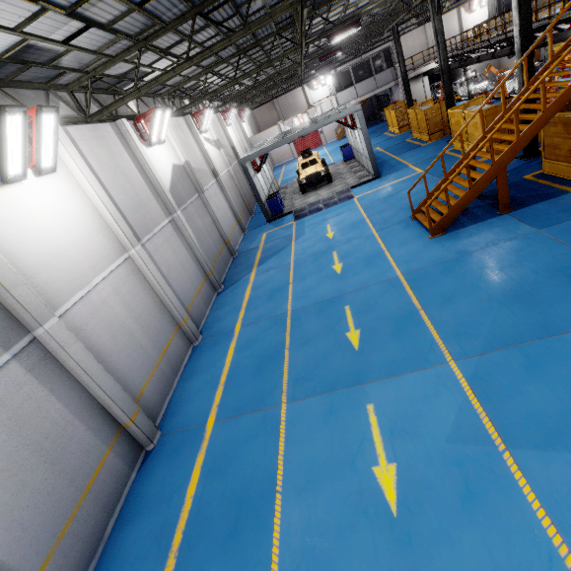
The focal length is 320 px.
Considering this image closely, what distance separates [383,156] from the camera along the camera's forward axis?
81.6 ft

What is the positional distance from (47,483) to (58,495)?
332 millimetres

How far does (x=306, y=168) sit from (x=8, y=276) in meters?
21.0

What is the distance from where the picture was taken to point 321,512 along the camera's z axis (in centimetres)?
539

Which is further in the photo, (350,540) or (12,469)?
(12,469)

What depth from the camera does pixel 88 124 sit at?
10154 mm

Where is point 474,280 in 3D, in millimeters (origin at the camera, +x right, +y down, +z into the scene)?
(5152, -143, 8652)

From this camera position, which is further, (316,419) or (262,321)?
(262,321)

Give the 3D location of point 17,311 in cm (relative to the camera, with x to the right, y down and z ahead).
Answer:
(-528, 50, 616)

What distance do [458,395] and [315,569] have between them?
150 inches

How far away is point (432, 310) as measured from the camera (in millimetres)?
8360

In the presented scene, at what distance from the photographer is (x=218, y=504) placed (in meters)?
6.24

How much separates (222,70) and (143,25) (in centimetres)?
1081

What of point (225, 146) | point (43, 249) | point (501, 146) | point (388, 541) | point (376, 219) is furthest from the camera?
point (225, 146)

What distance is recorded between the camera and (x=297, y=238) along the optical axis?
56.0 ft

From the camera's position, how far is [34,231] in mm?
7182

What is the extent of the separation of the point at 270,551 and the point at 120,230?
8.97m

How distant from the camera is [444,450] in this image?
17.9ft

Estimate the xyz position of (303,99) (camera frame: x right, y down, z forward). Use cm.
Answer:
(238, -2523, 4231)

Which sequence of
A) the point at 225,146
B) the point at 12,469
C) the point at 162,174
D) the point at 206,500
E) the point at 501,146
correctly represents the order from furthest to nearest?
the point at 225,146 → the point at 162,174 → the point at 501,146 → the point at 206,500 → the point at 12,469

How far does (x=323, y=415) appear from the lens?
698 cm

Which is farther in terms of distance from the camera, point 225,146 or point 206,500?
point 225,146

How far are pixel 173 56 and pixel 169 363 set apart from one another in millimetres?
11101
